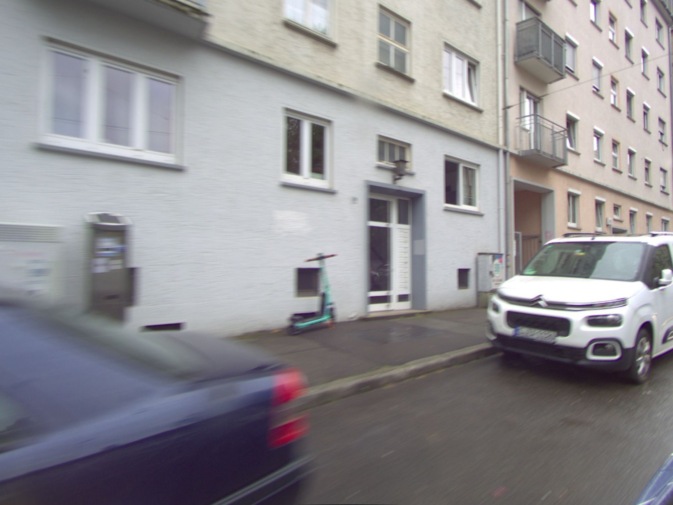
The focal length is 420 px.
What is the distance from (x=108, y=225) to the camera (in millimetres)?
5021

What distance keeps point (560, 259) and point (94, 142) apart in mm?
7159

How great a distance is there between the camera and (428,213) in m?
9.58

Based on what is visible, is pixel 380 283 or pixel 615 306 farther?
pixel 380 283

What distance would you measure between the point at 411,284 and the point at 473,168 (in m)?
3.96

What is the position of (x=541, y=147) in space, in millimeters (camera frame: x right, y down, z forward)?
(6744, -3296, 13453)

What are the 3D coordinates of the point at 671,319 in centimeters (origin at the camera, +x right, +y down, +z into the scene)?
(439, 84, 533)

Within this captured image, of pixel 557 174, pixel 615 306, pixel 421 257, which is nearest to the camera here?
pixel 615 306

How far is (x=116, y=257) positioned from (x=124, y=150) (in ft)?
4.93

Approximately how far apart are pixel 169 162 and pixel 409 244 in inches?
215

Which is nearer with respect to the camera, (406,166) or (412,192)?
(406,166)

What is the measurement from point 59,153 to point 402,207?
7080 mm

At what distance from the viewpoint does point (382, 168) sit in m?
8.66

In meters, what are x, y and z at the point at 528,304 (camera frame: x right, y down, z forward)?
(2.40, 0.62, 5.13)

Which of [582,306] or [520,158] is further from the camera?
[520,158]

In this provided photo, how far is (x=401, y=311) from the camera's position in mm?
8986

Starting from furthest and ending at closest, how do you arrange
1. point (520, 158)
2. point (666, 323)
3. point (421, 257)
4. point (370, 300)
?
point (520, 158), point (370, 300), point (421, 257), point (666, 323)

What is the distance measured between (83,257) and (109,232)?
470mm

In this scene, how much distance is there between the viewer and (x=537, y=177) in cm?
1299

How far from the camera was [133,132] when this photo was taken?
19.1 feet

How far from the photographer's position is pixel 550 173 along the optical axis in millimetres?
13550

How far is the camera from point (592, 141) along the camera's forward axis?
52.1ft

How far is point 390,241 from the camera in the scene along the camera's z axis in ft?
28.9
